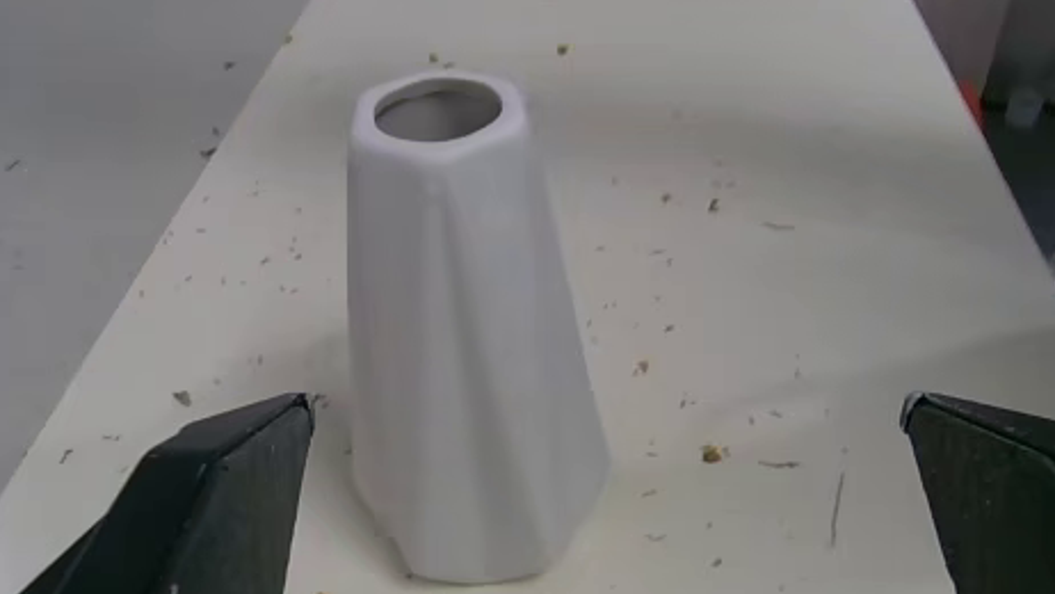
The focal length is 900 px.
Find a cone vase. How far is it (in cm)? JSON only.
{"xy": [464, 332], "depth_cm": 21.8}
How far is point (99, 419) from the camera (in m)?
0.334
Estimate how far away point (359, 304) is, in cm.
22.6
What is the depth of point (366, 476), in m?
0.264
